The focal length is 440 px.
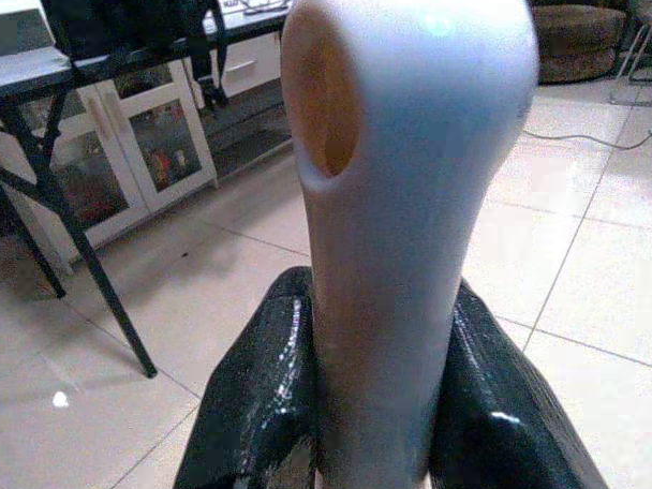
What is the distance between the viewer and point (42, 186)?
2.535 feet

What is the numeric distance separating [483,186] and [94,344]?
122.1 cm

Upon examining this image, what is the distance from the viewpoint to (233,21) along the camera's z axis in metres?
0.948

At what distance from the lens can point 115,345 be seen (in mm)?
1076

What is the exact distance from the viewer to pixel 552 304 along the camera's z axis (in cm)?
98.4

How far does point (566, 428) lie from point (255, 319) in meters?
0.047

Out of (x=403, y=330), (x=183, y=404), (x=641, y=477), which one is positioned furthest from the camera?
(x=183, y=404)

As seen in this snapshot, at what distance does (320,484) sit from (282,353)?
50mm

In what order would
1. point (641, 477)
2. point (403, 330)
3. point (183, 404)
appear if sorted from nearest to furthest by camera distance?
point (403, 330), point (641, 477), point (183, 404)

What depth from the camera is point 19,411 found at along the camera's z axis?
37.42 inches

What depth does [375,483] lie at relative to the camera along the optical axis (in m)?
0.070

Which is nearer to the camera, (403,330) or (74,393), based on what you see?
(403,330)

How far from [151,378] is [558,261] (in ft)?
3.344

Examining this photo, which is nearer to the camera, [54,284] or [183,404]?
[183,404]

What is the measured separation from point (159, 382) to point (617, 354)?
96.1 centimetres

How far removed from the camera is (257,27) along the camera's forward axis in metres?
0.918

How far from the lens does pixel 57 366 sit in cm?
104.6

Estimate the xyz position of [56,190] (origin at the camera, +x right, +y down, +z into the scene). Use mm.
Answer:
(-481, -96, 773)

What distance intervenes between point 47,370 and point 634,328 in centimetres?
132.8

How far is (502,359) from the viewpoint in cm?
6.2

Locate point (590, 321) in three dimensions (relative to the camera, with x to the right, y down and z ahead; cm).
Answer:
(57.3, 16.7, 93.1)

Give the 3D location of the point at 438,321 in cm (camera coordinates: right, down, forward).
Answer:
(1.5, 1.0, 5.7)

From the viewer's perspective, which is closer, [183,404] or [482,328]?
[482,328]
